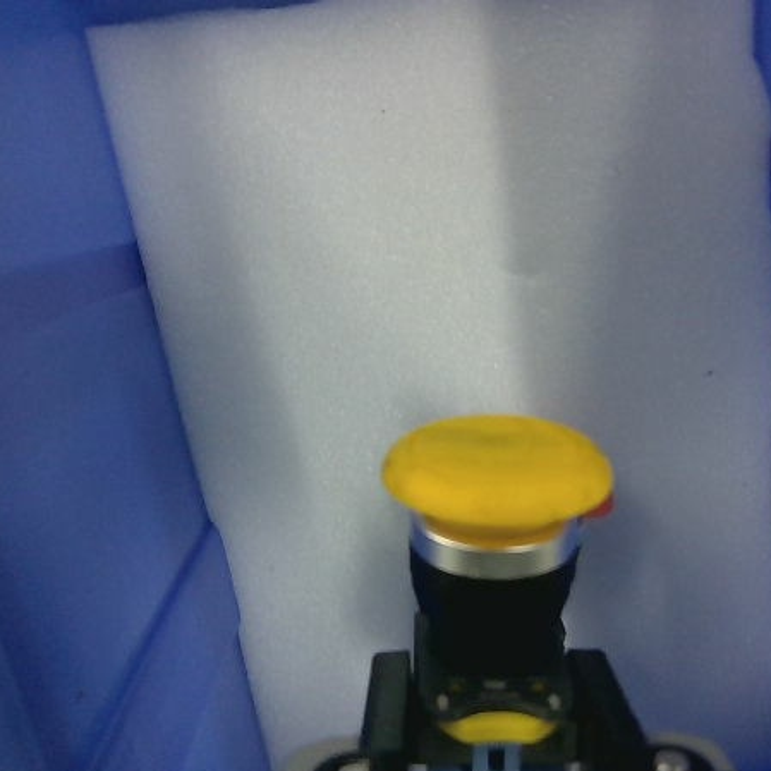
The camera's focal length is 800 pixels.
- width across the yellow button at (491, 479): 4.1 centimetres
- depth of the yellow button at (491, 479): 13.9 centimetres
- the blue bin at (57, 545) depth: 15.0 centimetres
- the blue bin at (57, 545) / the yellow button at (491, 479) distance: 8.2 centimetres
